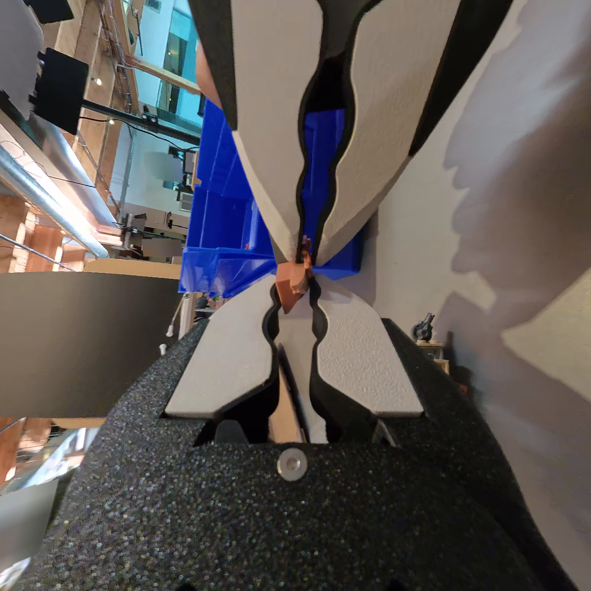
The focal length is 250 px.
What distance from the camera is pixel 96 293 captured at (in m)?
0.526

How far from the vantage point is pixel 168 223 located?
13.925 feet

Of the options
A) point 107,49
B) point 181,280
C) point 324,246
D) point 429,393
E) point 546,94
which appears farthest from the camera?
point 107,49

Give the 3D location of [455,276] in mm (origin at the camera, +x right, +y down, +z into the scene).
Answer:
(116, -14, 180)

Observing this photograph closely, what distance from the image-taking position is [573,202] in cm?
12.9

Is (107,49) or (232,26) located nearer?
(232,26)

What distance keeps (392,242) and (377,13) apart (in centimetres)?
18.6

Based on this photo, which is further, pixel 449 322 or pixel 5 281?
pixel 5 281

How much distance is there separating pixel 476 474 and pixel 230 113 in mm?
118

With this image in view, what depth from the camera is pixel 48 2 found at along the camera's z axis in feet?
1.638

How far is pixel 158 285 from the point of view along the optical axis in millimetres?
549

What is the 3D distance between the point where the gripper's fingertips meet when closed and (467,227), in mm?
133

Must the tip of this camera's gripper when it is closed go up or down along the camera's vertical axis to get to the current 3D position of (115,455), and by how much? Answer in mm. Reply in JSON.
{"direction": "down", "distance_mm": 45}

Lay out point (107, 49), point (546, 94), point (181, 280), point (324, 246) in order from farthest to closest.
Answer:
point (107, 49) → point (181, 280) → point (546, 94) → point (324, 246)

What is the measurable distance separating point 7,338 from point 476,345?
0.790m

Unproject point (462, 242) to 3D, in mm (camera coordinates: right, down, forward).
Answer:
(120, -38, 178)

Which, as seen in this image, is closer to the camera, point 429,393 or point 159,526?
point 159,526

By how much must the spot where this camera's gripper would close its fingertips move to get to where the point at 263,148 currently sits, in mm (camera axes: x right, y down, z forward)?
(-10, -42, -58)

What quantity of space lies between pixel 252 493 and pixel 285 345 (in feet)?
1.276

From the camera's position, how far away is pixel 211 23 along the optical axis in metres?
0.072

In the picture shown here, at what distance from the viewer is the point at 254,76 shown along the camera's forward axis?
7.7 centimetres

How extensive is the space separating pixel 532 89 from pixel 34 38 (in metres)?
0.871

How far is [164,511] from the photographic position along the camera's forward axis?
0.044 m

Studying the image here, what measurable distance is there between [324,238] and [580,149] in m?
0.149

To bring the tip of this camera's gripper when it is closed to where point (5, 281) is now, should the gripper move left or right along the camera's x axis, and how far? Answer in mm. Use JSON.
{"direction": "left", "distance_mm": 634}

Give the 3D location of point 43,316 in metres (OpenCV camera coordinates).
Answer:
(-0.524, 0.044, 0.515)

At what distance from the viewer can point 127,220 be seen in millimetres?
1509
